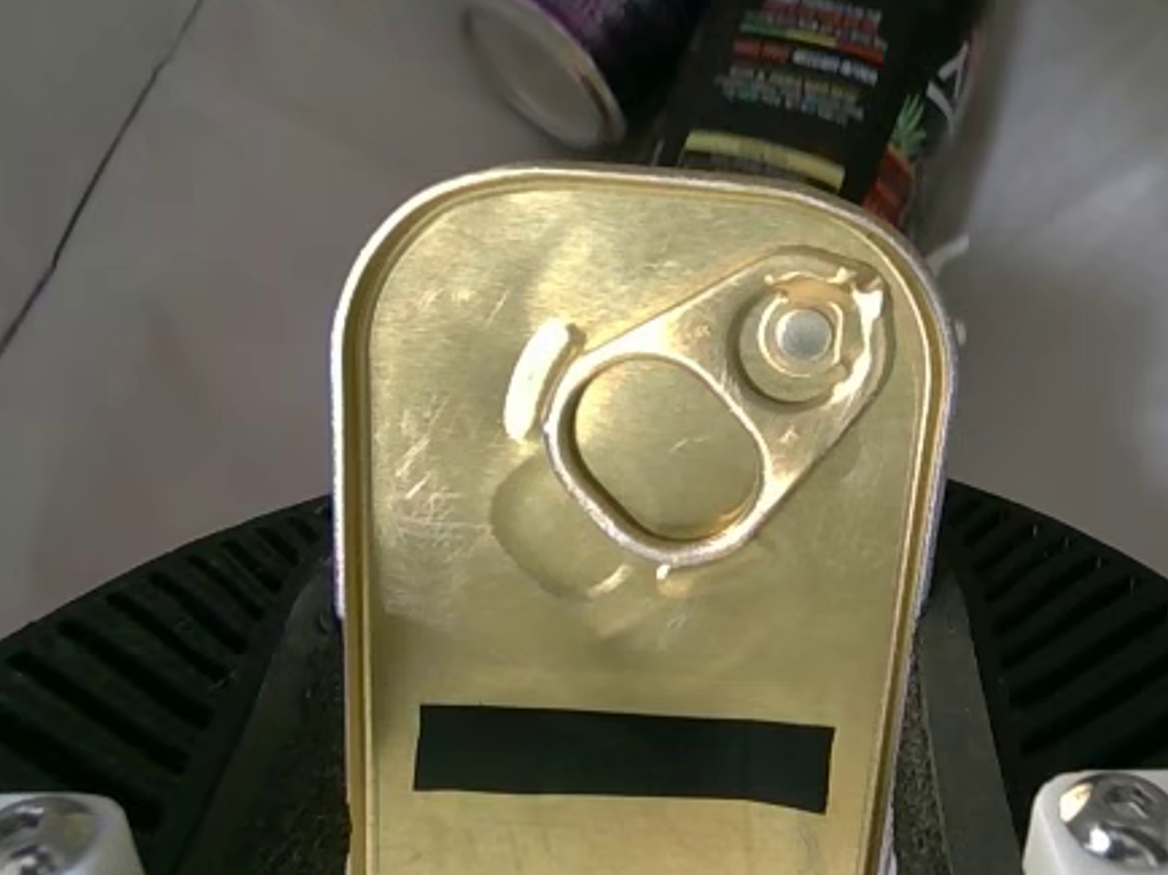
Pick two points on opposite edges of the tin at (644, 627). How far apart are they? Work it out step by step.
Physical size ≈ 5.2 cm
Edge pixels: (345, 627), (913, 627)
Size in the image = 913 − 345 = 568 px
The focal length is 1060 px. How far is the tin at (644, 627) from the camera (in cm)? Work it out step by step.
Distance = focal length × physical size / size in the image = 1060 × 5.2 / 568 = 9.7 cm
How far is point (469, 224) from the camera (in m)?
0.091
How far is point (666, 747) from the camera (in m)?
0.099
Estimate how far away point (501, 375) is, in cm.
9.4
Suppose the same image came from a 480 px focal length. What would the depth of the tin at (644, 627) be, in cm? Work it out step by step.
Distance = focal length × physical size / size in the image = 480 × 5.2 / 568 = 4.4 cm
